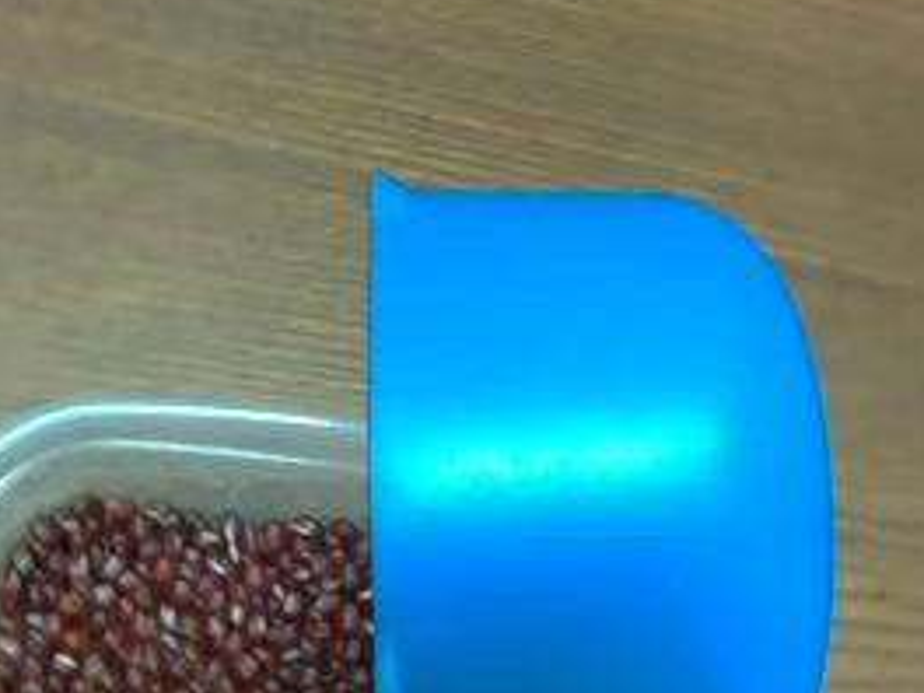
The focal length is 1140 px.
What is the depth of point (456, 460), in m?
0.106
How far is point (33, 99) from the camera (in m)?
0.339
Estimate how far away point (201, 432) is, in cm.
25.0
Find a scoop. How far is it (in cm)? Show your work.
Location: (596, 418)
Edges: (373, 523), (832, 514)
Apparent size = √((832 − 373)² + (523 − 514)²) = 459 px
Physical size ≈ 4.5 cm
Depth = focal length × physical size ÷ apparent size = 1140 × 4.5 ÷ 459 = 11.2 cm
